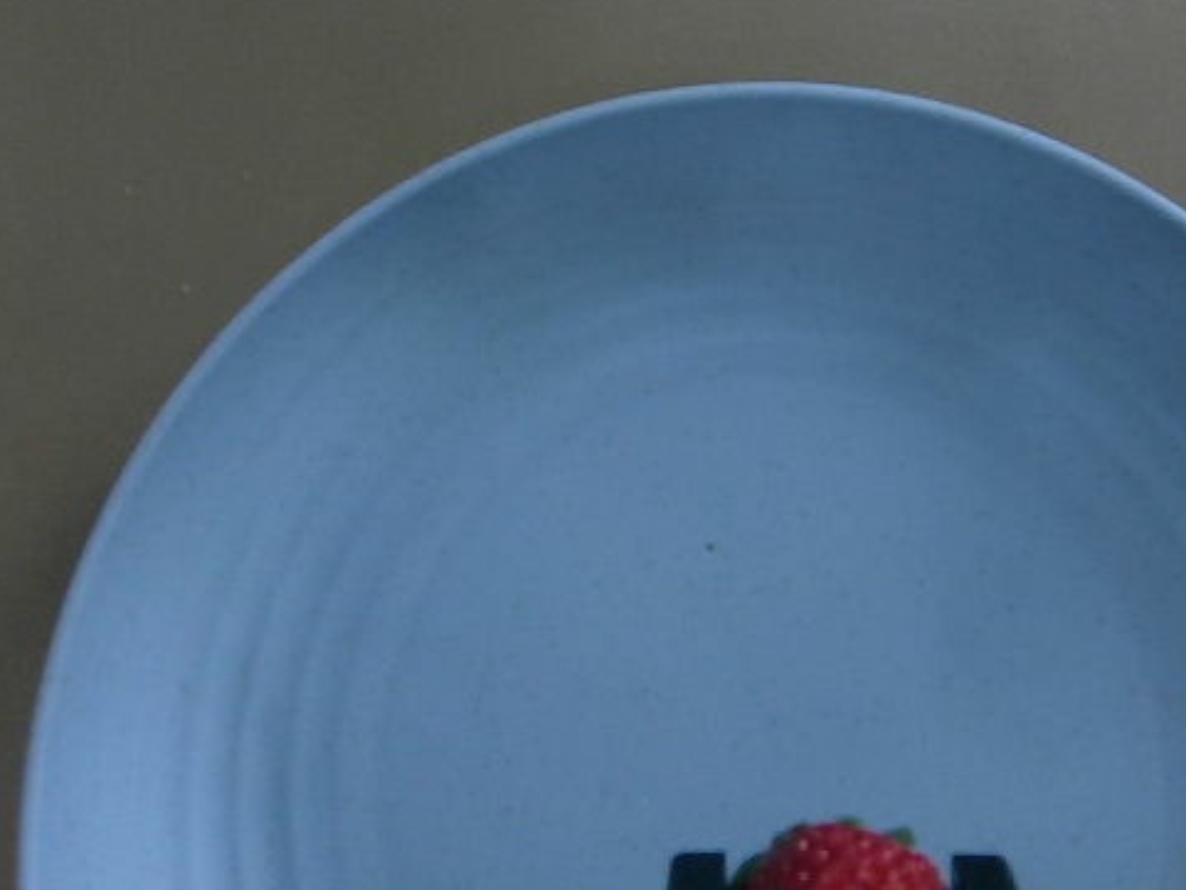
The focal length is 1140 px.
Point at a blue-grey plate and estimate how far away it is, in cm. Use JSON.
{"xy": [728, 464], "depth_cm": 20.2}
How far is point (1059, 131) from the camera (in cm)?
21.3
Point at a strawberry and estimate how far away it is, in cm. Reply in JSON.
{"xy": [839, 854], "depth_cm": 15.0}
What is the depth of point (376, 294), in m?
0.192
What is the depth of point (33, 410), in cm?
21.6
